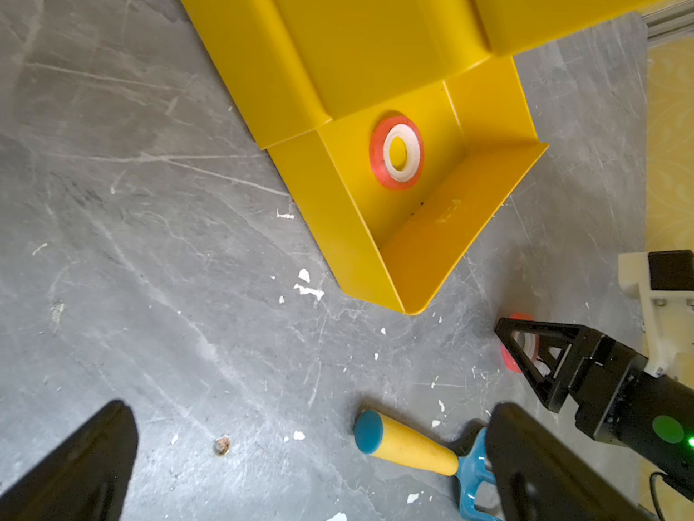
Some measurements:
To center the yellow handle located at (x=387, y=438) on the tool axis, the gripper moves 5 cm to the right and 15 cm down.
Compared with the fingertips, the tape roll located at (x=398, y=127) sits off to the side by 7 cm to the right.
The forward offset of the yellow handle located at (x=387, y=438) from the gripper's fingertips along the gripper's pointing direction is 10 cm.
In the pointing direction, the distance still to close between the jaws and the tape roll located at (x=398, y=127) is 22 cm.
